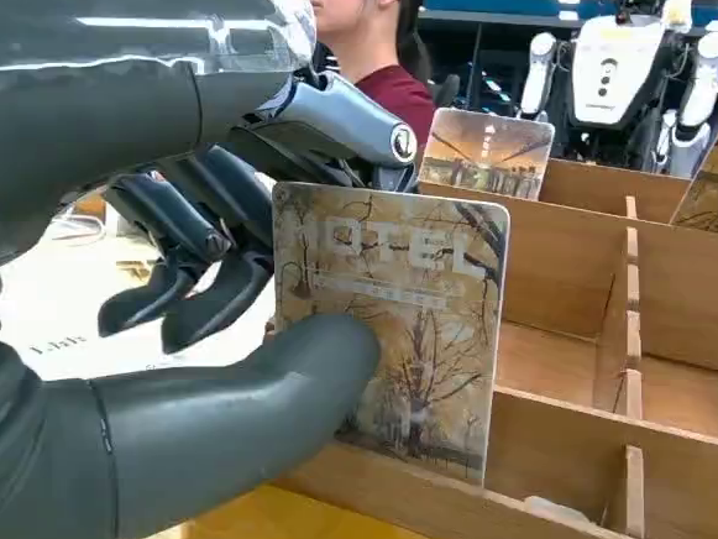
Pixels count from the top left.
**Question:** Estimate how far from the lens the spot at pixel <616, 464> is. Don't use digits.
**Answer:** Twelve centimetres

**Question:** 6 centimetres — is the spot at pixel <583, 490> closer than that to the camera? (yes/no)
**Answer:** No

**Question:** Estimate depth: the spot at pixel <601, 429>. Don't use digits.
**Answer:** Twelve centimetres

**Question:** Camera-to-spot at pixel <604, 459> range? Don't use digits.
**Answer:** Twelve centimetres

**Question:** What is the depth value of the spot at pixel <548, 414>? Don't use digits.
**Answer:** Twelve centimetres

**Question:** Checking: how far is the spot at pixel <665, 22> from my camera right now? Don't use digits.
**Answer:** One hundred sixty-nine centimetres

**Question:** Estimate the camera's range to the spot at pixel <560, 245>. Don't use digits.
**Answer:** Twenty centimetres

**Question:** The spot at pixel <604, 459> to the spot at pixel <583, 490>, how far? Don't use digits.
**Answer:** One centimetre

